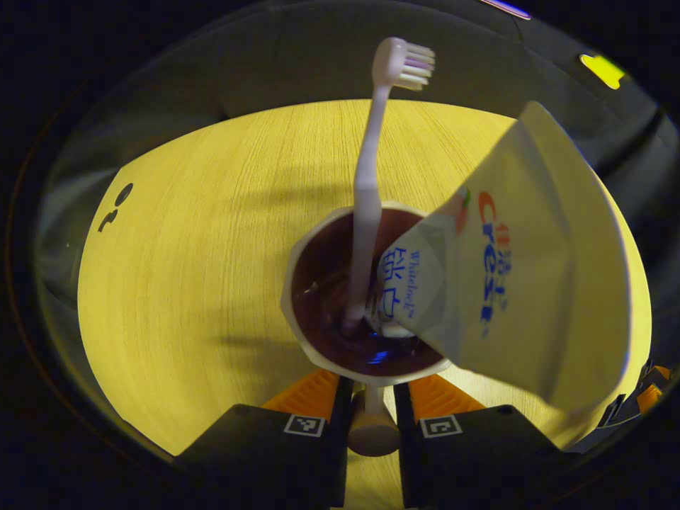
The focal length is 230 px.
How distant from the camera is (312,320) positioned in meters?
0.10

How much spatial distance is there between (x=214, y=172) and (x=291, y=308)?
258 millimetres

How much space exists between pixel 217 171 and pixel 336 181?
0.16 metres

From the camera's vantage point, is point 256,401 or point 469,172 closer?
point 256,401

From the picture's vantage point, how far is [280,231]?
0.20 metres

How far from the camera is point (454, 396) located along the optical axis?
0.07m

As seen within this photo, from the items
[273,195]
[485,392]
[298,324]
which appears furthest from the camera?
[273,195]

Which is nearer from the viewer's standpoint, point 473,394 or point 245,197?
point 473,394

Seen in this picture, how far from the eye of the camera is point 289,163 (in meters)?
0.23

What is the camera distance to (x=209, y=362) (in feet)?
0.53

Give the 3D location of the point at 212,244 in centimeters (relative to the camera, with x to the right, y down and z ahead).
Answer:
(-12.9, -1.2, 20.3)

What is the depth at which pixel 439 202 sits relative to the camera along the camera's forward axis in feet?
0.67

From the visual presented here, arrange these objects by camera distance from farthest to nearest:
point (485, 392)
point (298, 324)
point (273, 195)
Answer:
point (273, 195) > point (485, 392) > point (298, 324)

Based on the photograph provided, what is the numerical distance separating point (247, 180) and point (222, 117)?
20.7 centimetres

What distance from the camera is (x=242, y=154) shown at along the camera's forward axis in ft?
0.82

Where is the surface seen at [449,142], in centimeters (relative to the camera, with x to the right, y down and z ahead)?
(13.7, -17.2, 24.1)

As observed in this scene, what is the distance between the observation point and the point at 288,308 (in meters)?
0.09

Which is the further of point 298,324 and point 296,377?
point 296,377

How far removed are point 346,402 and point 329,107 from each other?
15.29 inches

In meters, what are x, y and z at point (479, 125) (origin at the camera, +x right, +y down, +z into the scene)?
(0.214, -0.245, 0.259)

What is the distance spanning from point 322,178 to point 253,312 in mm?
161

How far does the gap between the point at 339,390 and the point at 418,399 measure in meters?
0.04

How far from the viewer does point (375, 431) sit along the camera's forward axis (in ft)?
0.21
